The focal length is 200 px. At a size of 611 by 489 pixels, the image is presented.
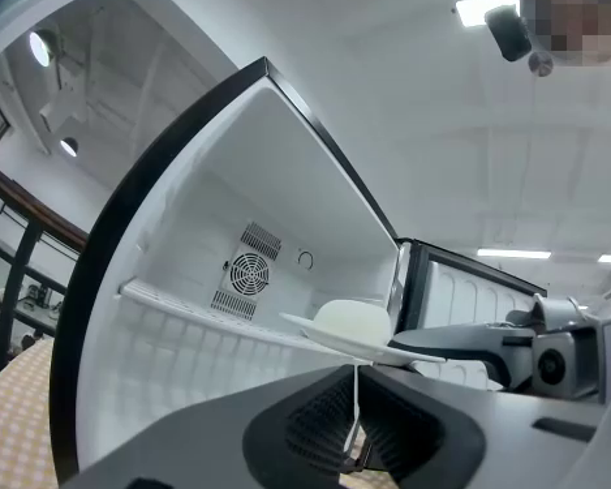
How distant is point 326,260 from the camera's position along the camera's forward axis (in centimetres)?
50.6

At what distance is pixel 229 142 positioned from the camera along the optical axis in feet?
0.919

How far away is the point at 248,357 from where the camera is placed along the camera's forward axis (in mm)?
369

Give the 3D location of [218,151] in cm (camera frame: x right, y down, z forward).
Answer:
(-14.1, -14.7, 30.3)

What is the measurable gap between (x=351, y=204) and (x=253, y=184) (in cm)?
17.5

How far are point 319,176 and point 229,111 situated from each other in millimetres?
155

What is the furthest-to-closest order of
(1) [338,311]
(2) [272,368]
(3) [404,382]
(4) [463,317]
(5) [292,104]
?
1. (2) [272,368]
2. (4) [463,317]
3. (5) [292,104]
4. (1) [338,311]
5. (3) [404,382]

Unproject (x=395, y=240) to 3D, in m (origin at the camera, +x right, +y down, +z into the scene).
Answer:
(0.184, -0.011, 0.380)

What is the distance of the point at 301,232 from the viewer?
1.468ft

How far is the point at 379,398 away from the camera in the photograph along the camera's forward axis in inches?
2.84

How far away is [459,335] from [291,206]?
0.333 m

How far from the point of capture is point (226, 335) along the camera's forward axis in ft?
1.143

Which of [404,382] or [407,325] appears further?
[407,325]

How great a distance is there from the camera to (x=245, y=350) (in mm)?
368

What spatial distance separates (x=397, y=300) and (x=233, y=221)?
34.6cm

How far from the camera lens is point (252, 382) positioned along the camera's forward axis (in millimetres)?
363

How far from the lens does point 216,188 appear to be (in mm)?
360

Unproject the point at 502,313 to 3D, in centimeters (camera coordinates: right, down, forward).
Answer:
(42.1, 14.1, 27.7)

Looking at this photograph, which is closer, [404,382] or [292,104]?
[404,382]

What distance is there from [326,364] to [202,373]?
0.240m

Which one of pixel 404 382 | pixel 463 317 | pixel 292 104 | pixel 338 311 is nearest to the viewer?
pixel 404 382

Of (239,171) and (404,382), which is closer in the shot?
(404,382)

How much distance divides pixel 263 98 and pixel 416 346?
0.289 m
